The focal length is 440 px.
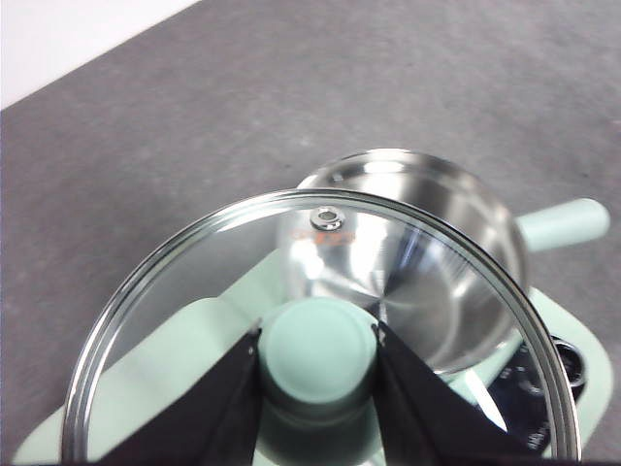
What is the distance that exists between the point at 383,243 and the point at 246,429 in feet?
0.30

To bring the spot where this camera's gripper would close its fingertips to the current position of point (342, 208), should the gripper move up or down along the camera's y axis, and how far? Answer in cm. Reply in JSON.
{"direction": "up", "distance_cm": 4.0}

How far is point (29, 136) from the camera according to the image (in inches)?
19.28

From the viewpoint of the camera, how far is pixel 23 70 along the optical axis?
1.627 ft

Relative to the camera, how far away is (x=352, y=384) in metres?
0.10

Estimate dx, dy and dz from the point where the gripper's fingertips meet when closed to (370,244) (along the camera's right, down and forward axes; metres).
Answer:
(0.020, -0.025, 0.049)

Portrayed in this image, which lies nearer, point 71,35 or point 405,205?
point 405,205

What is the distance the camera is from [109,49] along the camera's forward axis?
0.56 m

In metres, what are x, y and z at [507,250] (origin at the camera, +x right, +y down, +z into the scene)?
(0.119, 0.011, 0.276)

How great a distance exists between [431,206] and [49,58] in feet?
1.58

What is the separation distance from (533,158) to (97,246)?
0.47m

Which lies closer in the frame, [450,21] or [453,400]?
[453,400]

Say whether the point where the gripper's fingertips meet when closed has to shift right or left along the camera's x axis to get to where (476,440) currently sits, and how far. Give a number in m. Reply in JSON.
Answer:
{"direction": "right", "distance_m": 0.024}

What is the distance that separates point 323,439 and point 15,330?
38.4cm

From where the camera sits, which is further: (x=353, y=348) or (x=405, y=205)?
(x=405, y=205)

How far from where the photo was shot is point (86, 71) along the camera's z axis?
543 millimetres

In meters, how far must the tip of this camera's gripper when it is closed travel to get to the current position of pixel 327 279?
0.05

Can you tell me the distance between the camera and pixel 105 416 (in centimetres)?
14.0

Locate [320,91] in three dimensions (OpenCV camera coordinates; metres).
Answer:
(0.003, -0.172, 0.536)

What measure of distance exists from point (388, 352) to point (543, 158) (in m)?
0.47

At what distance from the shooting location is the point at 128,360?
0.15 meters

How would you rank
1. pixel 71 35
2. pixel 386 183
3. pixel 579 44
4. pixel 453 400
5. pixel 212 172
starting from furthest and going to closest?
pixel 579 44, pixel 71 35, pixel 212 172, pixel 386 183, pixel 453 400

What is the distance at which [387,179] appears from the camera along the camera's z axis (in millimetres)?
291

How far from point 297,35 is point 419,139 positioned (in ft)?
0.74

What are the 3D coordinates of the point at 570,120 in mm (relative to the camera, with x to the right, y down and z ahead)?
(298, -133, 523)

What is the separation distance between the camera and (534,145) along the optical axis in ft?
1.65

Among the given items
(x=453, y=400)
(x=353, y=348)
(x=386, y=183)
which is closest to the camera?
(x=453, y=400)
